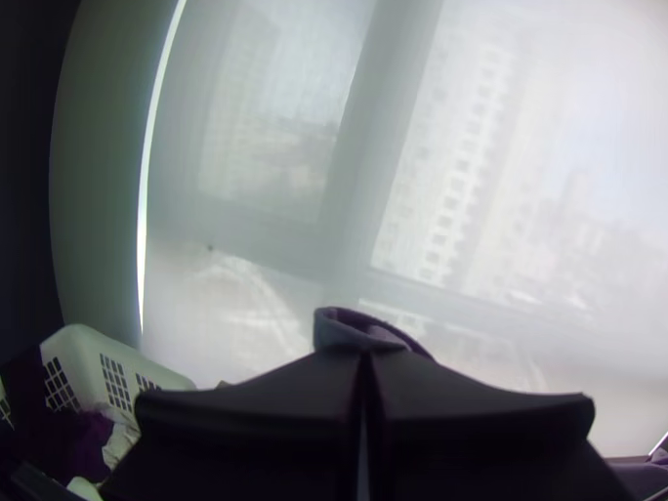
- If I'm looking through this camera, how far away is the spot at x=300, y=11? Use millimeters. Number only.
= 595
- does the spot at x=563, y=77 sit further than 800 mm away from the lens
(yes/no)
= no
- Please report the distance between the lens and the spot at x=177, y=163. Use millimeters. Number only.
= 743
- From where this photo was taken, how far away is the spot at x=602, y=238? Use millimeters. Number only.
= 585
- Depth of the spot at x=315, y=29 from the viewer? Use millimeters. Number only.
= 602
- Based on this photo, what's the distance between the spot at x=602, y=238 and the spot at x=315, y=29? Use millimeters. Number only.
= 783
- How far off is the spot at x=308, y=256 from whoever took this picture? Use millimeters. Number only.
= 739
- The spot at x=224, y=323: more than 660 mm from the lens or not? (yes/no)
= yes
